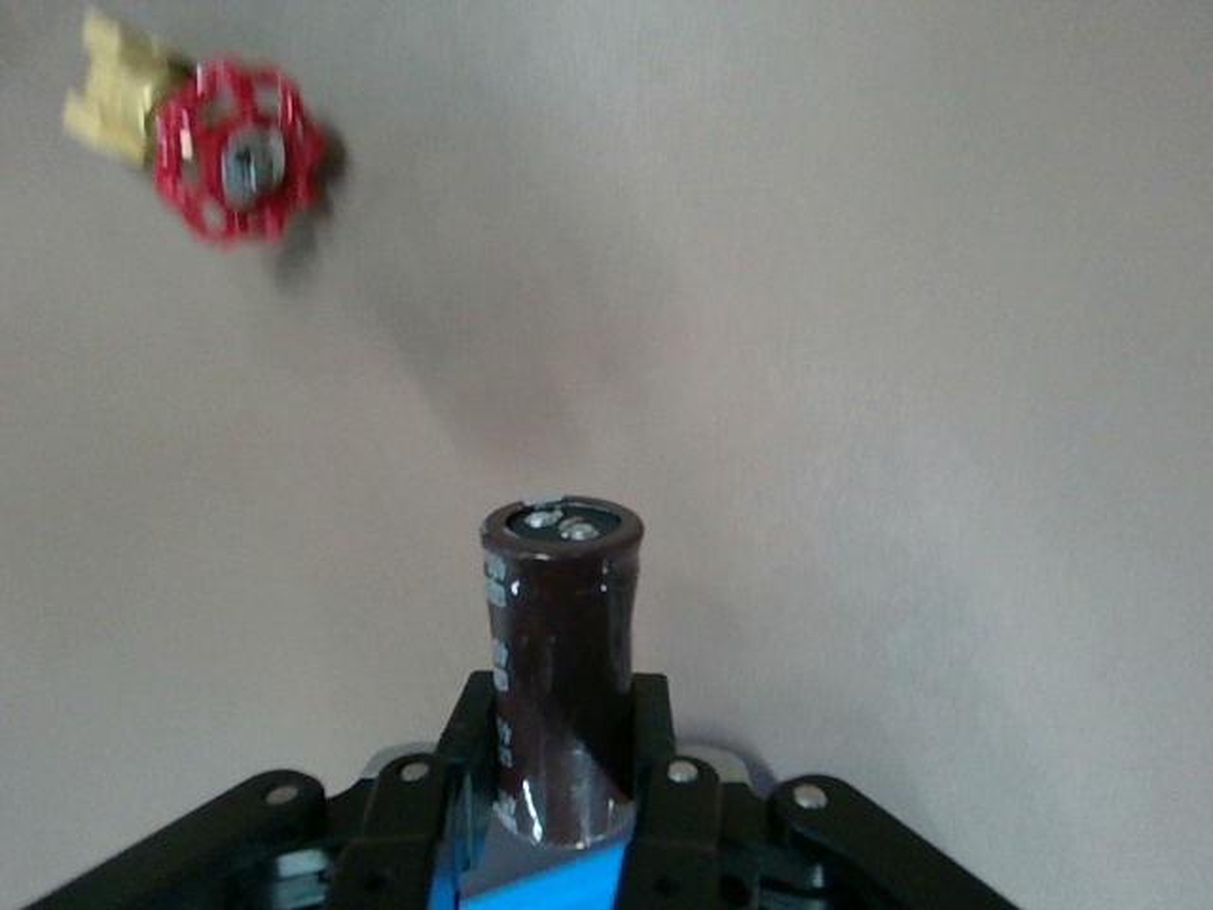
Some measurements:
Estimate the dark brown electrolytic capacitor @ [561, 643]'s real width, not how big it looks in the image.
~2.5 centimeters.
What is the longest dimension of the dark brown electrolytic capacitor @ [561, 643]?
~6.8 centimeters.
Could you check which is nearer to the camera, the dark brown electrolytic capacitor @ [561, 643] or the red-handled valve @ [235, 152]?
The dark brown electrolytic capacitor.
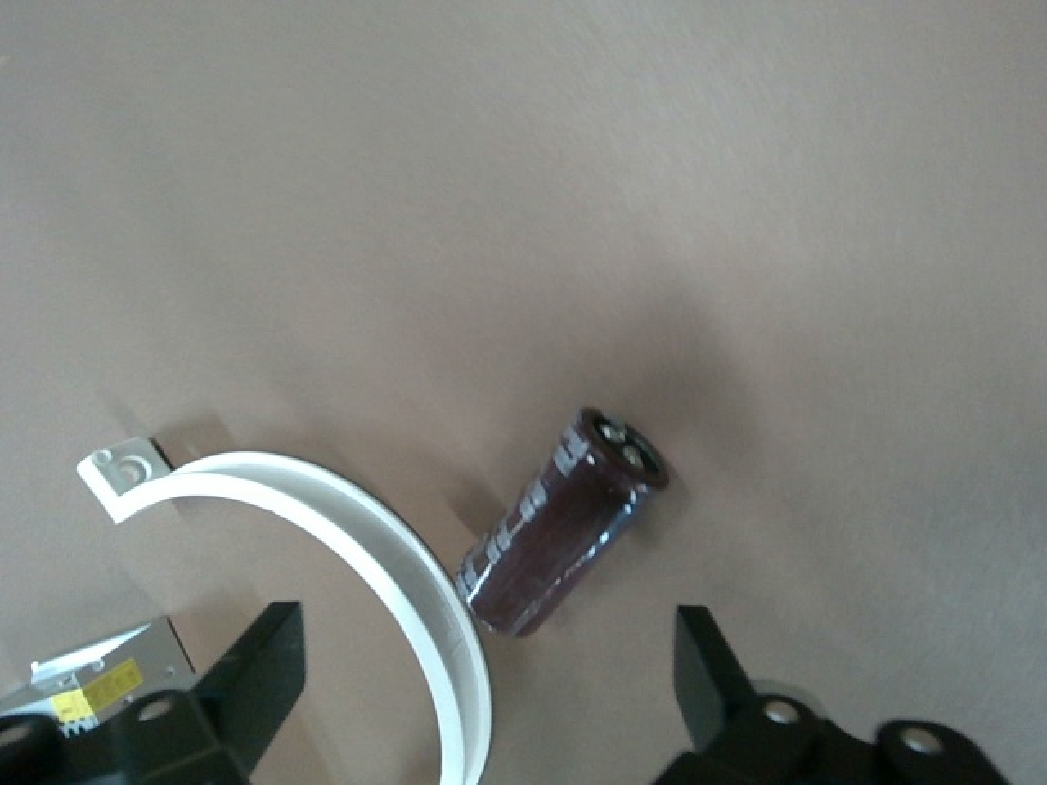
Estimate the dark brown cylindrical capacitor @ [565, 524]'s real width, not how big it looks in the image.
~2.5 centimeters.
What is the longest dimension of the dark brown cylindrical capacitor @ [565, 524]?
~6.5 centimeters.
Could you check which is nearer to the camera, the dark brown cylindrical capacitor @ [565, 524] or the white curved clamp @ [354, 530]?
The dark brown cylindrical capacitor.
